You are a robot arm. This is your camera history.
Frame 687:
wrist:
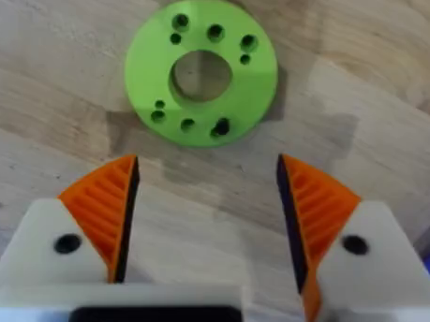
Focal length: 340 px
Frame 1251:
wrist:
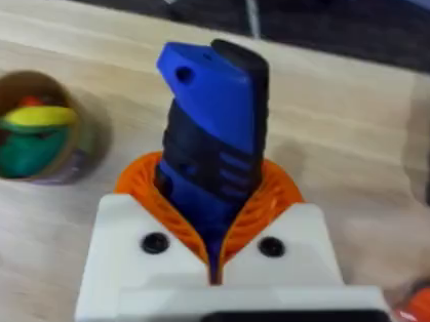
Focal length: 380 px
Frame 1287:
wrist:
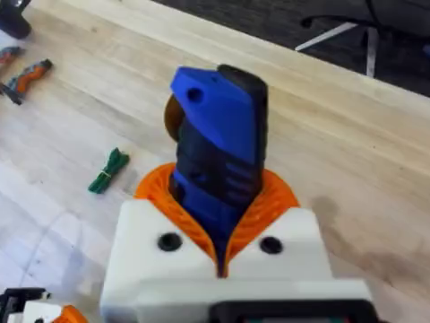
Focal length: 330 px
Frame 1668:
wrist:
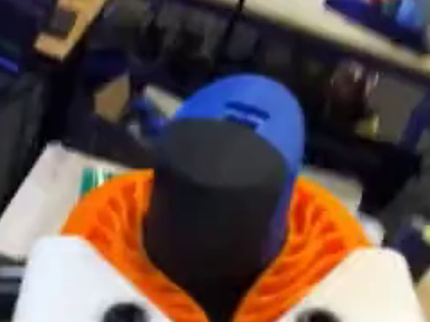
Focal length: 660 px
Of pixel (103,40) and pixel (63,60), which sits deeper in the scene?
Pixel (103,40)
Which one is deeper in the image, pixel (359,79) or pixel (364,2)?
Pixel (359,79)
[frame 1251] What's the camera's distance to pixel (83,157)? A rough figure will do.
19 inches
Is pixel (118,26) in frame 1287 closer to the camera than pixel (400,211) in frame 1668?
Yes
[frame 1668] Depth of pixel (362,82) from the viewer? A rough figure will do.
121 inches
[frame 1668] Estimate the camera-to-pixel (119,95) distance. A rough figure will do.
51 inches
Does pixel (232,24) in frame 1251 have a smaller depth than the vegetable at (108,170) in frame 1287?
No
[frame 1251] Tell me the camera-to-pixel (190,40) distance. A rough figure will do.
22 inches
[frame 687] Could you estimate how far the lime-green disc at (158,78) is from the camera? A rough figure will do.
8 inches
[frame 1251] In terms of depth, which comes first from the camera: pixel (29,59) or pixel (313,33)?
Pixel (29,59)
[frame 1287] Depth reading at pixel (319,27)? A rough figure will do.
64 inches
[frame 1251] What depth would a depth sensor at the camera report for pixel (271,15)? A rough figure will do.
61 inches
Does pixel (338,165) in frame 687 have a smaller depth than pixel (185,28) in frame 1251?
Yes
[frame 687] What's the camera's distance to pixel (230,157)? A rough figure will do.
10 inches
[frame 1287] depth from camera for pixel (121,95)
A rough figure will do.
28 inches
